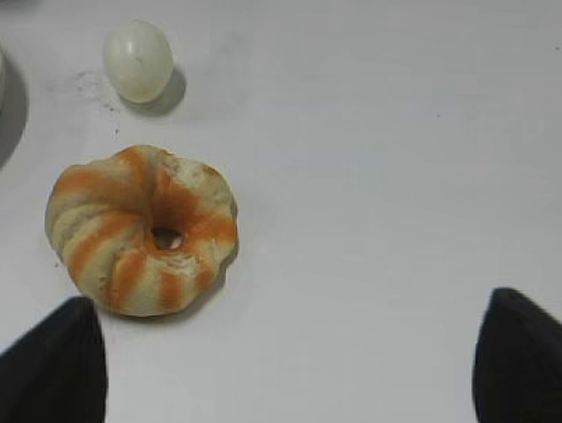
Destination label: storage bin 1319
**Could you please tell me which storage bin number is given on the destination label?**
Storage bin 1319.

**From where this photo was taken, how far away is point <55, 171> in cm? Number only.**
45.9

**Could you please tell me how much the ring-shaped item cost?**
Sorry, I can't tell its price.

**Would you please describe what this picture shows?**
A ring-shaped, bread-like item with orange stripes and a pale egg-shaped object rest on a white surface, with dark gripper fingers at the lower edges.

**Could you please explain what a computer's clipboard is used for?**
It temporarily holds copied or cut content so that it can be pasted elsewhere.

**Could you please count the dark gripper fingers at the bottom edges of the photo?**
There are two dark gripper fingers.

